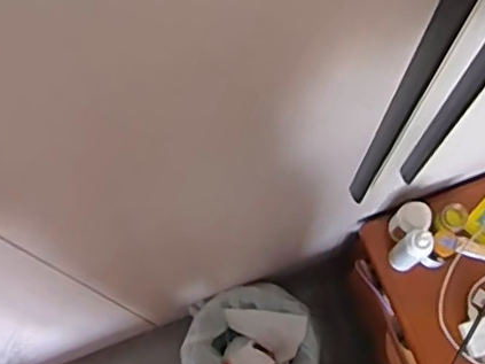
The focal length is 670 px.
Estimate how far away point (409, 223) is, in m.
1.044
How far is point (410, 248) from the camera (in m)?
1.031
